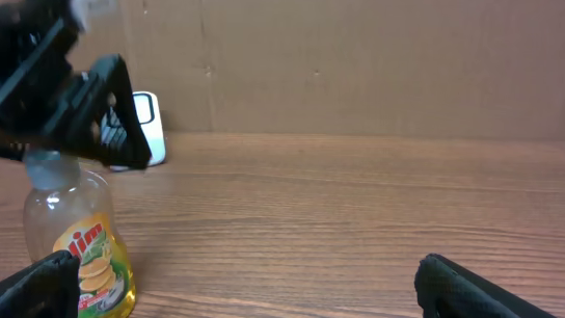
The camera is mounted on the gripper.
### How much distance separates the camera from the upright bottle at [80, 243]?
About 233 millimeters.

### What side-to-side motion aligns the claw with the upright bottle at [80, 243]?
Left: 123 millimeters.

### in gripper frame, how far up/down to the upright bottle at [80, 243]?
Down: 88 millimeters.

